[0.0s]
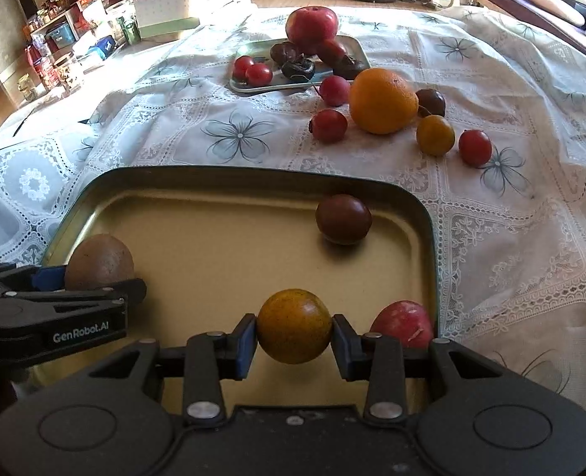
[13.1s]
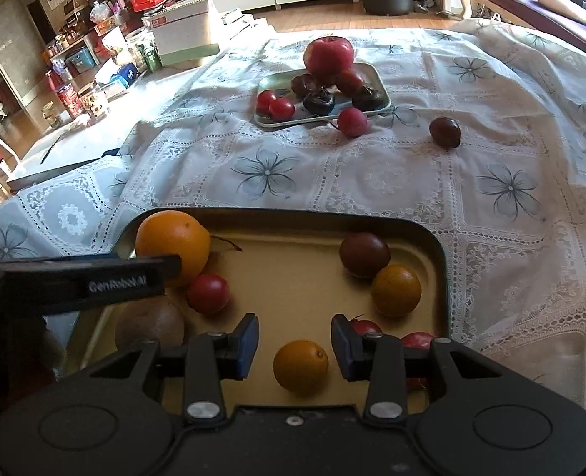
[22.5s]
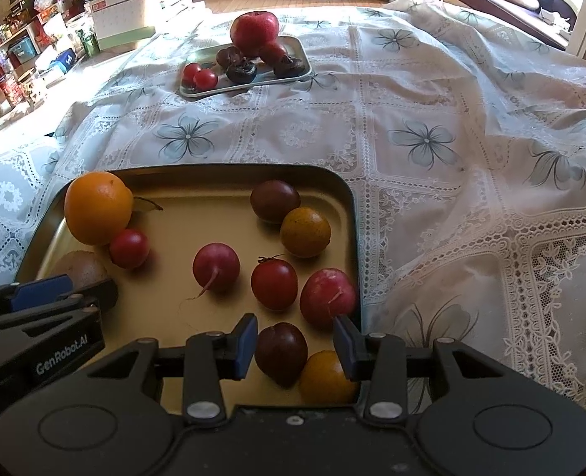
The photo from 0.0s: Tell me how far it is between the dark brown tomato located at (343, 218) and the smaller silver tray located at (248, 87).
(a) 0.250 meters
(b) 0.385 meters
a
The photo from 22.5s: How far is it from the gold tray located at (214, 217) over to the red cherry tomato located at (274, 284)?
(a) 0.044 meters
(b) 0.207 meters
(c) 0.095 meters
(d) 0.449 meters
c
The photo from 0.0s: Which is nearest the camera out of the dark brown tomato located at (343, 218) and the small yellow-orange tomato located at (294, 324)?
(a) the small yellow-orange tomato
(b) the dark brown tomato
a
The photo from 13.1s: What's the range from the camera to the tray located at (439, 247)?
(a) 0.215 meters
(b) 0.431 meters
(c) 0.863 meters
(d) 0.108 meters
a
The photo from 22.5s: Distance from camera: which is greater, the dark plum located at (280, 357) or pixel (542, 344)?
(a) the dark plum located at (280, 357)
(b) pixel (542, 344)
a
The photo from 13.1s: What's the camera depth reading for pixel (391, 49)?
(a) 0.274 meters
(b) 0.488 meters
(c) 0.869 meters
b
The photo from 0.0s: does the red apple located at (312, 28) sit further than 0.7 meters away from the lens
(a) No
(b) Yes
a
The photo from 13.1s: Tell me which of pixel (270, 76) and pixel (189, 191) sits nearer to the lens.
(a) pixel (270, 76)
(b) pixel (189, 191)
b
